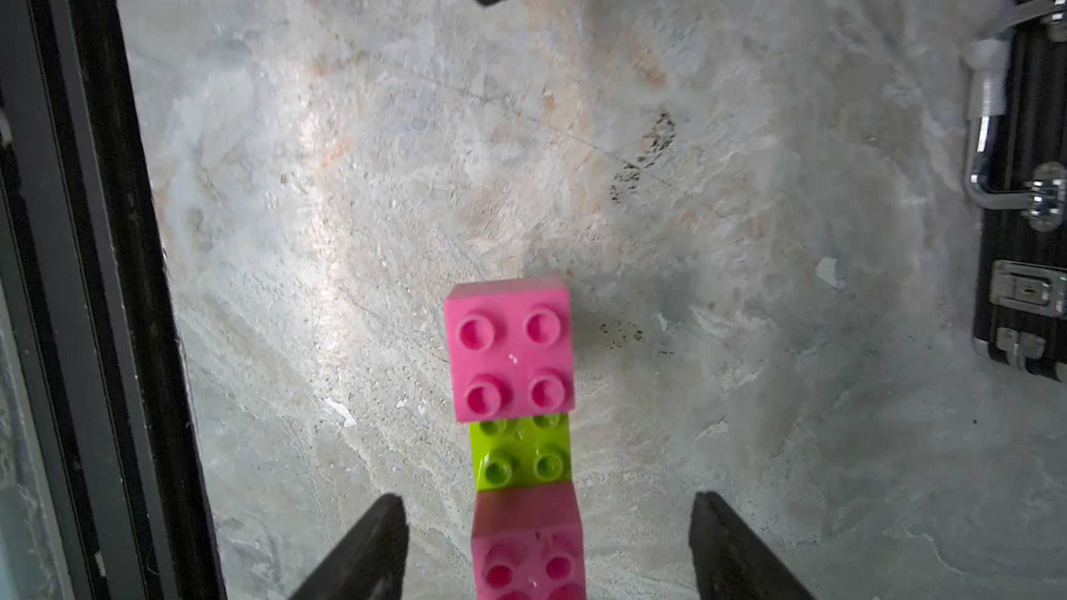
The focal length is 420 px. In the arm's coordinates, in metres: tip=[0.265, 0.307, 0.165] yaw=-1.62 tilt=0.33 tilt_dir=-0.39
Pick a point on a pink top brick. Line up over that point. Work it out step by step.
Pink top brick: at (529, 575)
Going straight down, the gripper lands at: (532, 436)
Offset right in the picture ≈ -0.003 m
Offset up in the picture ≈ -0.029 m
Picture right, in the arm's axes = (cos(yaw), sin(yaw)) = (cos(-1.62), sin(-1.62)) = (-0.049, -0.999)
Picture up, in the arm's axes = (-sin(yaw), cos(yaw)) = (0.999, -0.049)
Move = offset right × picture right + offset up × picture up = -0.003 × (-0.049, -0.999) + (-0.029) × (0.999, -0.049) = (-0.029, 0.004) m
New position = tip + move = (0.265, 0.307) + (-0.029, 0.004) = (0.236, 0.311) m
Length of the move = √((-0.029)² + 0.004²) = 0.029 m
Already lined up (within 0.02 m)? 0.029 ≥ 0.02, so no
